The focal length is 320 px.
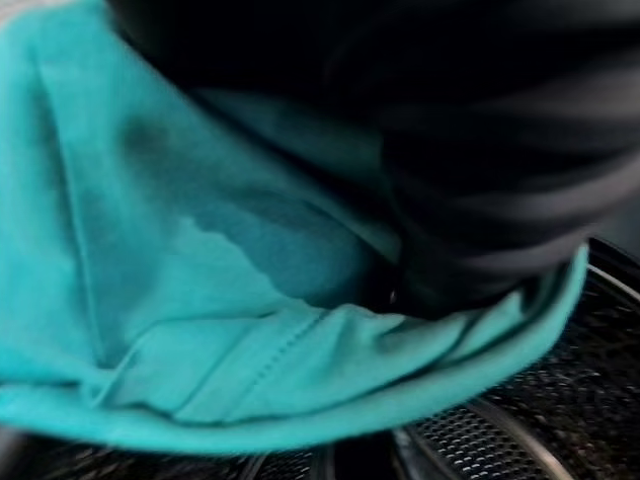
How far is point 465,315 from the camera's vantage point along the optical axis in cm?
6.9

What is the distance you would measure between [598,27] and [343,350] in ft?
0.202

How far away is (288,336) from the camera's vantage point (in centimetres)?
6.9

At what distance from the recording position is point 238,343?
69 mm

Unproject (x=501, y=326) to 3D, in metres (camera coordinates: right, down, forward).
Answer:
(0.040, 0.019, 0.068)

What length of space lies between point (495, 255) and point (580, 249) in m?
0.025

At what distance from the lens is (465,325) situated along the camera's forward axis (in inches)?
2.67

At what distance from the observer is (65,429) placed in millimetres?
65

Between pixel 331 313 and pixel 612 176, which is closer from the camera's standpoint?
pixel 612 176

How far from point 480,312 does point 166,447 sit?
0.236ft

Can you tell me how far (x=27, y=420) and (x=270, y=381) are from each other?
5.1cm

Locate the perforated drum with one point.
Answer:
(481,442)

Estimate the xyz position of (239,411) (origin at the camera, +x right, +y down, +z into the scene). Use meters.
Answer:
(-0.017, 0.036, 0.065)

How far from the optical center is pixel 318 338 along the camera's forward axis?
6.8 centimetres

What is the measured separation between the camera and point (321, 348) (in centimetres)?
6.7

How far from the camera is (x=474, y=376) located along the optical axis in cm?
6.4
